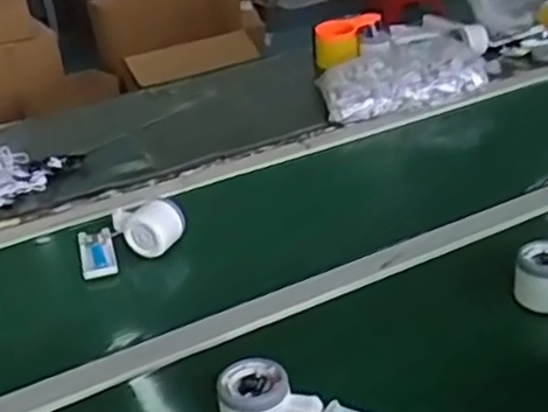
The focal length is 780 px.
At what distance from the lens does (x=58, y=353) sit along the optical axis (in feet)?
2.692

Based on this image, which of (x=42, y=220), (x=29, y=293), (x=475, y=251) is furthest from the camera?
(x=42, y=220)

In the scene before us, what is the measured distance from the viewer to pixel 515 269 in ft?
2.517

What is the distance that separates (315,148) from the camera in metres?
1.196

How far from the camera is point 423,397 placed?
0.860 metres

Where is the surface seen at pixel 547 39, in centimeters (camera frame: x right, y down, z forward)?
(50.0, -30.4, 143.4)

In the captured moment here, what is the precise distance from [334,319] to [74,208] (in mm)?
392

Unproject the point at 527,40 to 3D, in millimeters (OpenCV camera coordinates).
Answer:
(463, -302, 1433)

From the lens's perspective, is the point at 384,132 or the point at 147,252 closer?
the point at 147,252

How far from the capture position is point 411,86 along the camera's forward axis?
123.3 centimetres

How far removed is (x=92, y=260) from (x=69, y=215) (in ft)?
0.464

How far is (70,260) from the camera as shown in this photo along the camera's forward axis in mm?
916

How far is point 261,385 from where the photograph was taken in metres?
0.633

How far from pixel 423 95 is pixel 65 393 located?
0.740 metres

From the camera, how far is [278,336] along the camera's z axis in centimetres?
94.6

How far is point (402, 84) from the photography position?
1.238 meters

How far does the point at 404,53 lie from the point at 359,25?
0.571ft

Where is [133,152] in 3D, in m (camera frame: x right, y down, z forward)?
(-0.215, -0.082, 1.190)

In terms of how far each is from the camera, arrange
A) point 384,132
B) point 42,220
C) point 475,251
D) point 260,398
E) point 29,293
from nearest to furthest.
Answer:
point 260,398
point 475,251
point 29,293
point 42,220
point 384,132

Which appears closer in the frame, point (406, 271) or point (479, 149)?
point (406, 271)

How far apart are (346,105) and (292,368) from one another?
0.461 m

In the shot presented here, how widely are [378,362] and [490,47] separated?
0.782 m

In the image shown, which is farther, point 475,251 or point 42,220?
point 42,220
